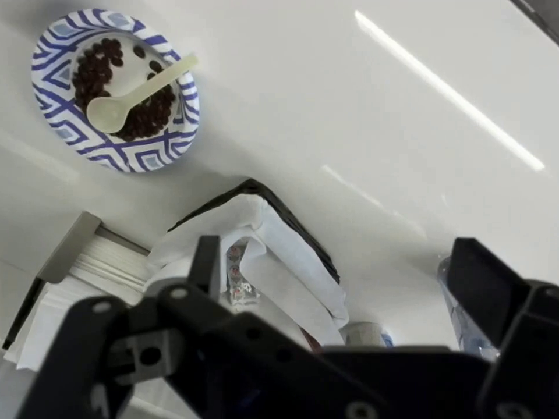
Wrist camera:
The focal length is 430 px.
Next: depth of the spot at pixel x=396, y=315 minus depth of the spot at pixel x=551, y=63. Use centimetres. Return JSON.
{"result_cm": 20.1}
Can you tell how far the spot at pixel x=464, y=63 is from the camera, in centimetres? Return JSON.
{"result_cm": 36.9}
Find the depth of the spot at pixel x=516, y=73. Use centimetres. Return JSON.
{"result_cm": 37.2}
